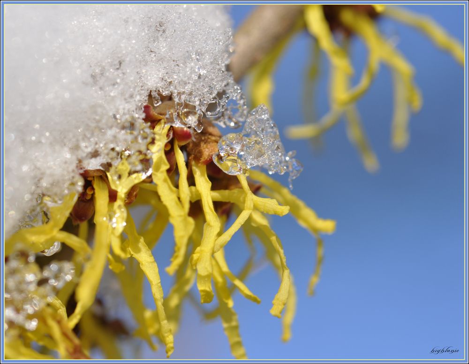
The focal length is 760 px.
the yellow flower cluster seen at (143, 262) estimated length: 3.6 cm.
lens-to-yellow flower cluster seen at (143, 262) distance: 8.2 cm.
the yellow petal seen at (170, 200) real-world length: 1.5 cm.
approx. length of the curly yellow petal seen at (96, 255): 1.5 cm.
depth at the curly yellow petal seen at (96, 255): 7.8 cm.
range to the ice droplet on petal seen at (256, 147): 8.6 cm.
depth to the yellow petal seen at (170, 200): 8.2 cm.
